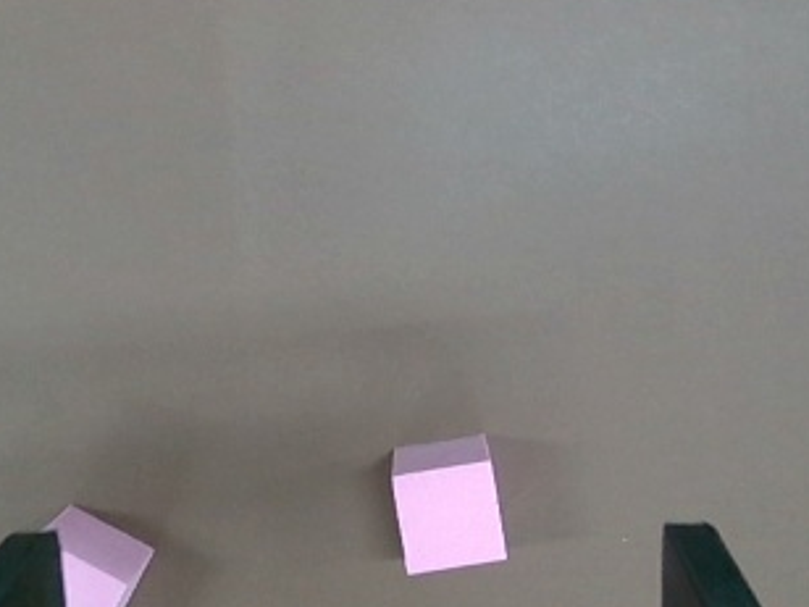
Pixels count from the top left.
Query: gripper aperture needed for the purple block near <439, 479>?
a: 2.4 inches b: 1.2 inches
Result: a: 2.4 inches
